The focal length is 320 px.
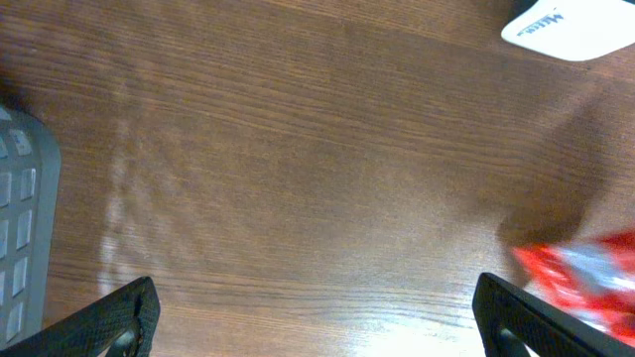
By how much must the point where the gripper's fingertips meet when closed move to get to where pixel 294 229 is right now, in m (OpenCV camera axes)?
(-0.022, 0.013, 0.205)

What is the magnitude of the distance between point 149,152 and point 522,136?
34.4 centimetres

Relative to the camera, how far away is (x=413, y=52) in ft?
0.938

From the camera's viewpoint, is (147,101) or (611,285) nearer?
(147,101)

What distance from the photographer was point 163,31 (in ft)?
0.873

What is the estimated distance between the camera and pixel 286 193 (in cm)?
29.5

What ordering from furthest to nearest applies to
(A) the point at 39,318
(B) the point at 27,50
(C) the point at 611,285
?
(C) the point at 611,285 > (A) the point at 39,318 > (B) the point at 27,50

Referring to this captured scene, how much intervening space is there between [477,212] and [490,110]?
0.322 ft

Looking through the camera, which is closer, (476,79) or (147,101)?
(147,101)

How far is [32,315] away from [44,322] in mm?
34

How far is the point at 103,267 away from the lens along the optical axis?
290 mm

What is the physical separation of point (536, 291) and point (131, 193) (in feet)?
1.340

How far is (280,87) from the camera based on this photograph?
11.06 inches

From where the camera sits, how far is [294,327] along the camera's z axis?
315 mm

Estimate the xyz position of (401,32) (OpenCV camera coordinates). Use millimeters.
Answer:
(73, -130, 283)

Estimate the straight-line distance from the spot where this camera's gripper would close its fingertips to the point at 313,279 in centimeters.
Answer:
22.3

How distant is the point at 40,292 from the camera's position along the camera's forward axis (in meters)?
0.274

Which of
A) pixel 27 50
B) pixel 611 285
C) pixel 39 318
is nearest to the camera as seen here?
pixel 27 50

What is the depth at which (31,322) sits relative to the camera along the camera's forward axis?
10.46 inches

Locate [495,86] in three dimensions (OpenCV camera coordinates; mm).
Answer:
(164, -86, 297)

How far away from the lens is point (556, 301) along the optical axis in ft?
1.067

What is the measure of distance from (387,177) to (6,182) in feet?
0.920

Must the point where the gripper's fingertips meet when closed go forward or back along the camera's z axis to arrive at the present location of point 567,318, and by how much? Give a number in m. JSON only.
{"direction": "back", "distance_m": 0.025}

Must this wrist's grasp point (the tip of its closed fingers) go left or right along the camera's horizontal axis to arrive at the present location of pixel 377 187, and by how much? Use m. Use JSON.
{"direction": "right", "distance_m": 0.056}

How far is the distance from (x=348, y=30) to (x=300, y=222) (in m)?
0.176

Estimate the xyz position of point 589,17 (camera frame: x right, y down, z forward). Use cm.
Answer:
(19.8, -11.9, 23.3)
